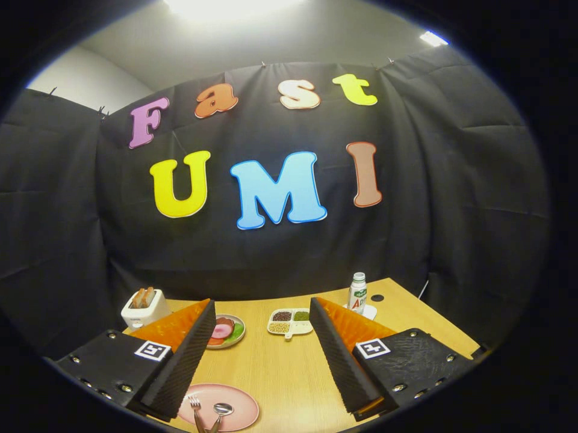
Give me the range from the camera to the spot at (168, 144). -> Approx. 78.8 cm
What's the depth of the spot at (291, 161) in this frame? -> Approx. 83.2 cm
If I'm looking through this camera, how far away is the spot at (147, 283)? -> Approx. 79.0 cm
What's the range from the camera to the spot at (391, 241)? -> Approx. 91.7 cm
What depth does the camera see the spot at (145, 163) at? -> Approx. 77.9 cm
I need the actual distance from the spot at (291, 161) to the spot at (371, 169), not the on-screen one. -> Approx. 40.0 cm
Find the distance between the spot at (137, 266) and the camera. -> Approx. 78.3 cm
